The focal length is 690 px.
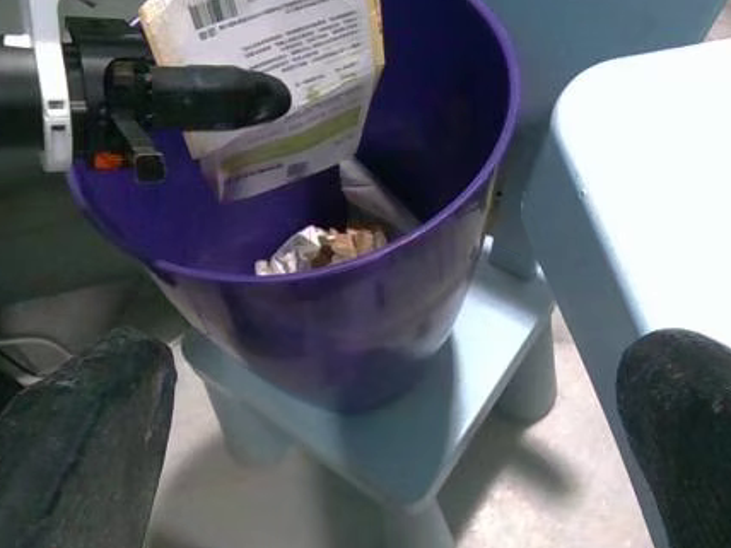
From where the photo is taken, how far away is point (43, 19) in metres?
0.270

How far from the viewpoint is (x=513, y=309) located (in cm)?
66.2

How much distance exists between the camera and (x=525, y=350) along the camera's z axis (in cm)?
65.0

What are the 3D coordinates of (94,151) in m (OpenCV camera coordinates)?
(-0.118, -0.053, 0.303)

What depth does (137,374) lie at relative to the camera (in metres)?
0.083

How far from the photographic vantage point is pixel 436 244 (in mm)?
371

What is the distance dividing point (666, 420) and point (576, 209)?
0.356 feet

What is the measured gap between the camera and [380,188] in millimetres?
627

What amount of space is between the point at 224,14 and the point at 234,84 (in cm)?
3.1

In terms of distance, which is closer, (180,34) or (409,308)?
(180,34)

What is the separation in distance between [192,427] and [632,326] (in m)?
0.829

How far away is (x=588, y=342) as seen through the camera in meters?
0.195

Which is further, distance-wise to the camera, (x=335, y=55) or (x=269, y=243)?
(x=269, y=243)

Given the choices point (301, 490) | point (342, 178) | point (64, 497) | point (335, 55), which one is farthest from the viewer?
point (301, 490)

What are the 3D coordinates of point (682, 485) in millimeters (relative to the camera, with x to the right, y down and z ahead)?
(39, 26, 84)

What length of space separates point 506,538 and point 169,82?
2.243 ft

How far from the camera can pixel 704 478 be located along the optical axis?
0.078m

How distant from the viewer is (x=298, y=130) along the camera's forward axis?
416 mm

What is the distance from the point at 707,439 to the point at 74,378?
2.84 inches

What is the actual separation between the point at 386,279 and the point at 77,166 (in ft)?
0.627

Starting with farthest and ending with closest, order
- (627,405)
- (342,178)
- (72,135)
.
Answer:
(342,178) > (72,135) > (627,405)

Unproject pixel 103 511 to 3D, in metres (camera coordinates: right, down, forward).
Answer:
(-0.028, 0.025, 0.072)

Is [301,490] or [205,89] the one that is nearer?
[205,89]
